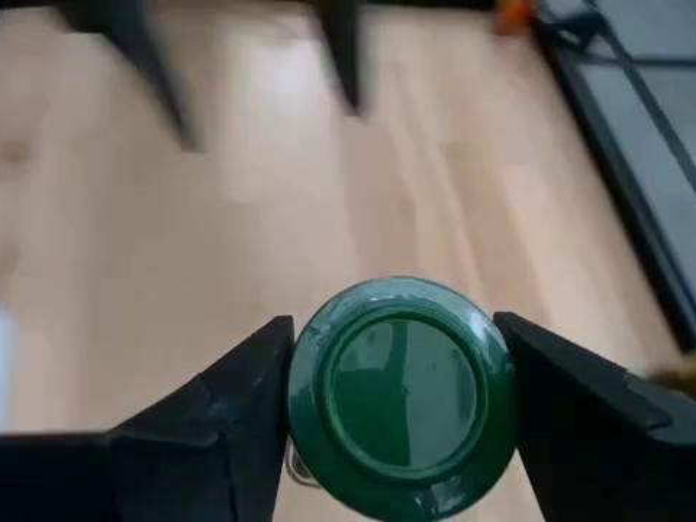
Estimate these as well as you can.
Input: Between the spot at x=210, y=25 and the spot at x=208, y=457, what's the distance (mm)? Number only.
Output: 478
Input: What's the depth of the spot at x=164, y=279 in this frame (mm)? Number only.
Output: 325
Input: How far from the camera would you say the spot at x=606, y=260 is (mm)? Number only.
Output: 395
Input: Camera distance of the spot at x=179, y=242 (mm)? Number only.
Output: 339
Input: Check whether the distance from the camera to the spot at x=208, y=457 is below 34 mm. Reply YES or NO.
Output: NO.
